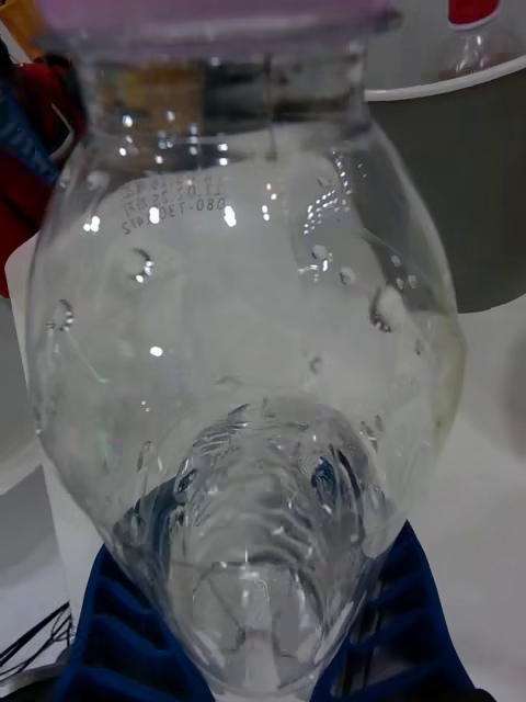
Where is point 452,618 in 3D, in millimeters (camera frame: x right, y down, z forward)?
(128, 175, 282)

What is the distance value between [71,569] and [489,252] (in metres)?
0.457

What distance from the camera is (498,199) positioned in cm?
27.5

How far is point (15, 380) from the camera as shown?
106.2cm

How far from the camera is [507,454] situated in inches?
12.67

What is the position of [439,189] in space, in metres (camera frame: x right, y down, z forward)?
(0.115, -0.105, 0.271)

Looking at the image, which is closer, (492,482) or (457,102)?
(457,102)

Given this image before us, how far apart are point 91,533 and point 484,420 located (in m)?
0.373

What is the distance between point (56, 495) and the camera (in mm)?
452

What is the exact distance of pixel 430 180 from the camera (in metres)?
0.267

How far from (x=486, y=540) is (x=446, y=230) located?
21.9 centimetres

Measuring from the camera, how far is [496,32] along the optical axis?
1.020 feet

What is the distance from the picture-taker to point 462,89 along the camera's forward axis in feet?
0.689

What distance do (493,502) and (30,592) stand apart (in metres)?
1.237

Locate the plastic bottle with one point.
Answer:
(247,361)

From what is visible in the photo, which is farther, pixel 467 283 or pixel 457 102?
pixel 467 283

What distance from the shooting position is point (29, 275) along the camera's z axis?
70.1cm
